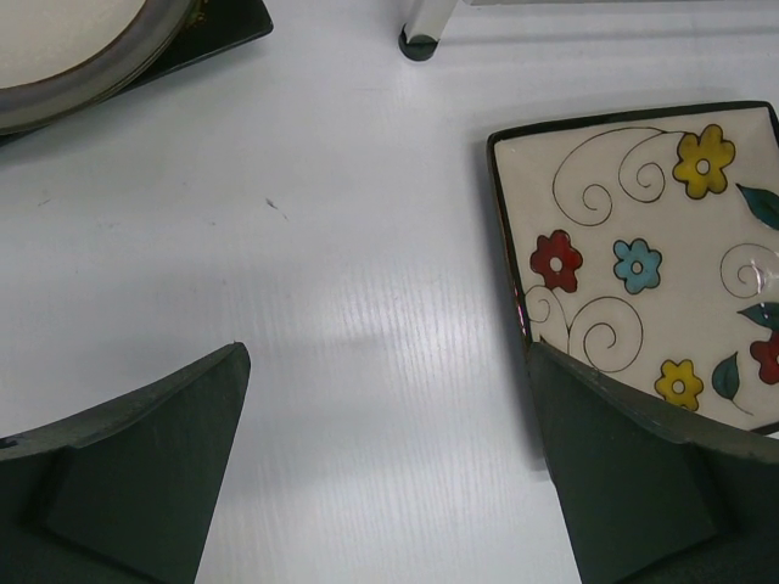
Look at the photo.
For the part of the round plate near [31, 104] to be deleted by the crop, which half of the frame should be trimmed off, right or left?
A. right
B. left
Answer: B
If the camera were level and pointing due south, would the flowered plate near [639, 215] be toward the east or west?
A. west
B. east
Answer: A
